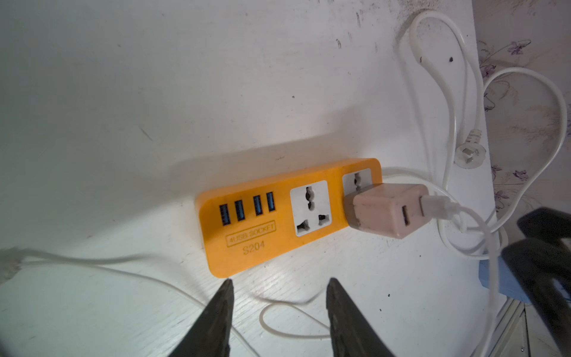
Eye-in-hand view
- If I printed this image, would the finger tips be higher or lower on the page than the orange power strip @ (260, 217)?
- Lower
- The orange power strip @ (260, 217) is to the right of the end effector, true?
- No
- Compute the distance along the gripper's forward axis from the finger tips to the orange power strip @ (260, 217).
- Around 4.6 cm
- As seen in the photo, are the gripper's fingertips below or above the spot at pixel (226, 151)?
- Below
